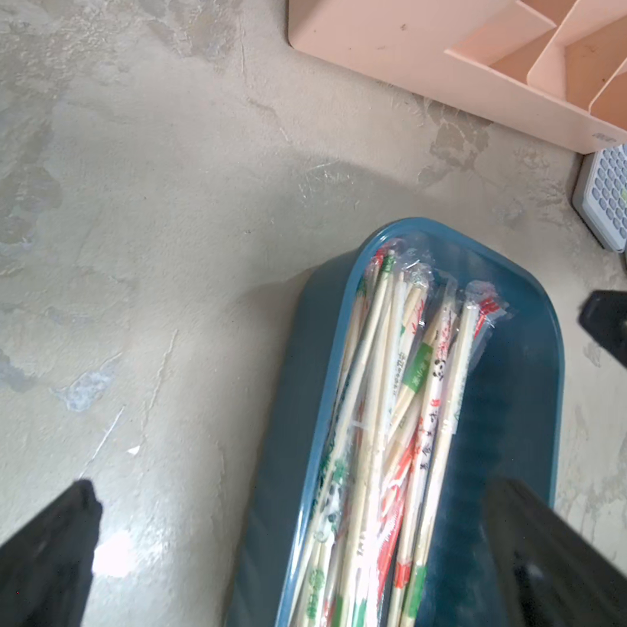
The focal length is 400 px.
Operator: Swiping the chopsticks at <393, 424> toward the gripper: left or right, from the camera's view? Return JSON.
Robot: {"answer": "left"}
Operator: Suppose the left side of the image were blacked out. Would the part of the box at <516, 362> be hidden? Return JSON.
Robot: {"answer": "no"}
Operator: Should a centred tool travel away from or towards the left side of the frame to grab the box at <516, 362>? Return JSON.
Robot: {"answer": "away from"}
